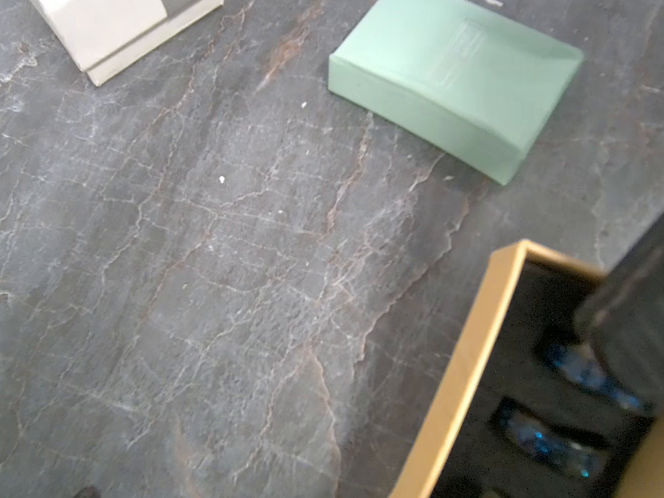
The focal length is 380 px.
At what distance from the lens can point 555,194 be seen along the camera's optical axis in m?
0.155

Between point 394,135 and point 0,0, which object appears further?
point 0,0

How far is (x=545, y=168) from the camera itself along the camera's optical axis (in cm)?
15.9

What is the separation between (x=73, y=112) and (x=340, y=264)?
5.41 inches

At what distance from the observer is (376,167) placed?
0.159 m

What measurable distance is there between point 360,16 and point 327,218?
9.9 cm

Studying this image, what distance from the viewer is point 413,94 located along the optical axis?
0.152m

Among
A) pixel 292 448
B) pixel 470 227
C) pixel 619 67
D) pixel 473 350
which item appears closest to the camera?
pixel 473 350

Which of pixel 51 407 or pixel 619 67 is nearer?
pixel 51 407

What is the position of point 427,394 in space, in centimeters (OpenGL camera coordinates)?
(3.0, -4.4, -12.4)

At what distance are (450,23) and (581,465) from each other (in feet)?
0.488

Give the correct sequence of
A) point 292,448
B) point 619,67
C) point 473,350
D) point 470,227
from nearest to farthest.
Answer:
point 473,350 → point 292,448 → point 470,227 → point 619,67

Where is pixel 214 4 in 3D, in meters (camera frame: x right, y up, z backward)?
(-0.057, 0.109, -0.188)

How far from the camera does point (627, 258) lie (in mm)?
80

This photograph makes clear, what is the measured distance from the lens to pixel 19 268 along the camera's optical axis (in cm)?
13.8

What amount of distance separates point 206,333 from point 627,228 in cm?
15.3

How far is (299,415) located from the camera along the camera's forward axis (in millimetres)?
121

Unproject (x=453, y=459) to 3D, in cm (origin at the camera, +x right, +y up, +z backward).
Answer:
(3.1, -5.2, -10.0)

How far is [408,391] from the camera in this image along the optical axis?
12.5 cm

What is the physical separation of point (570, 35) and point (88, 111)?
0.214m

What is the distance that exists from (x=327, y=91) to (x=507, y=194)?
3.27 inches

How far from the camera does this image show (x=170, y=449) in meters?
0.115

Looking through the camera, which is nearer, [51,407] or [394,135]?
[51,407]
